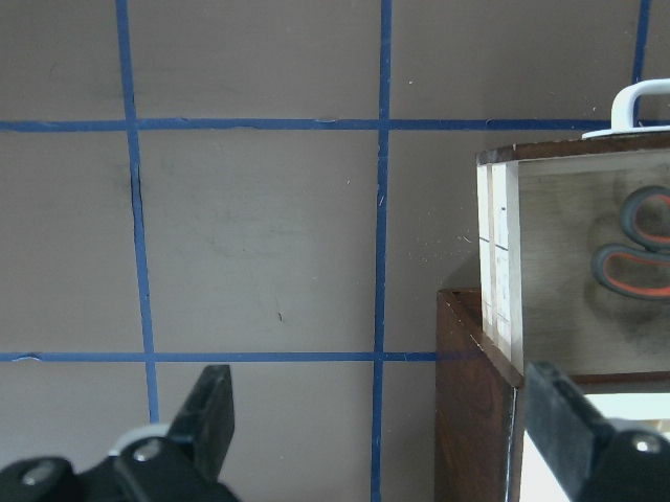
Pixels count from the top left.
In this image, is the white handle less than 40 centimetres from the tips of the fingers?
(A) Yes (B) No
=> (A) Yes
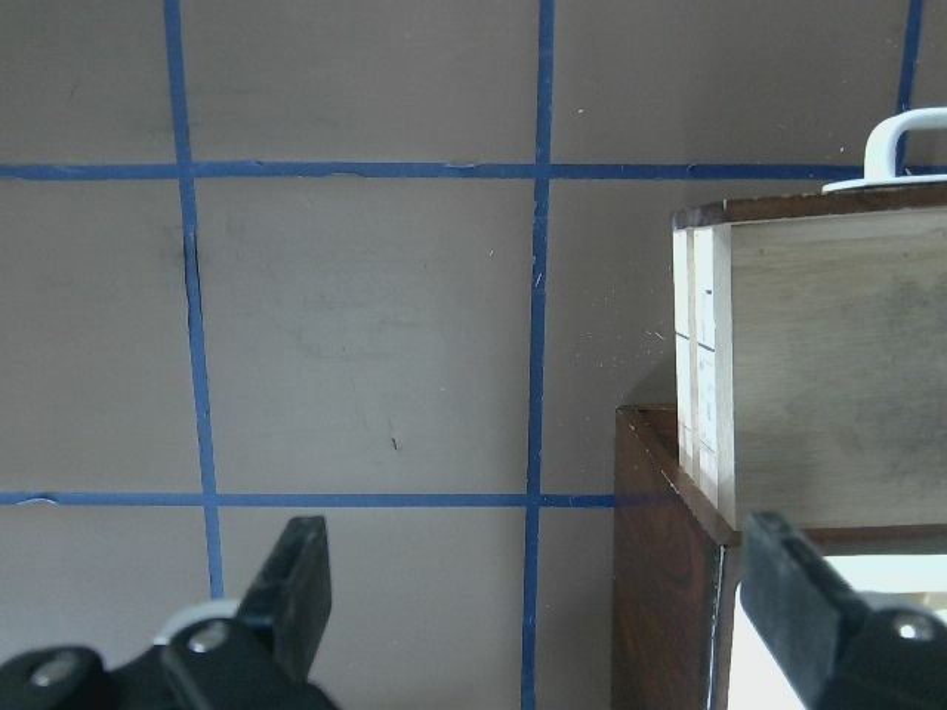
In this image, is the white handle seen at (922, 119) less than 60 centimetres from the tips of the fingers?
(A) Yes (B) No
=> (A) Yes
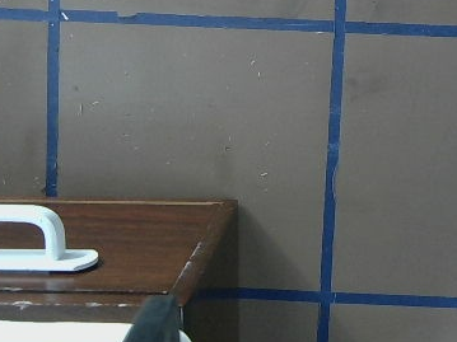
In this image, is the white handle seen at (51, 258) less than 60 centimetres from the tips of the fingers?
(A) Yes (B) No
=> (A) Yes
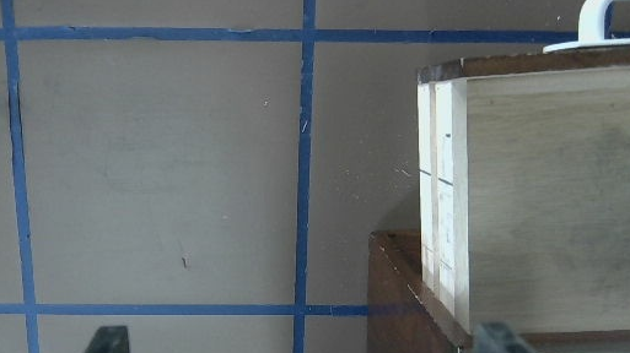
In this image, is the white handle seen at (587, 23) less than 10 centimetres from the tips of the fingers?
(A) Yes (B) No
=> (B) No
